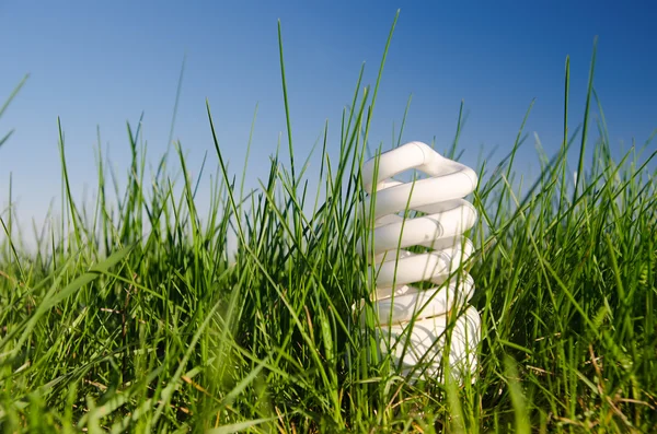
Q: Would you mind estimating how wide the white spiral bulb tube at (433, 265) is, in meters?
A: approximately 0.050 m
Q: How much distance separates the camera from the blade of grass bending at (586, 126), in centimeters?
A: approximately 42.2 cm
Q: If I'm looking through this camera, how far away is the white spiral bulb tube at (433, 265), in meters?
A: approximately 0.447 m
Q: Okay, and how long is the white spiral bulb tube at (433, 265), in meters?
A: approximately 0.113 m
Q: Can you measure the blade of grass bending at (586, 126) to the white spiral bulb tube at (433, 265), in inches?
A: approximately 3.8 in
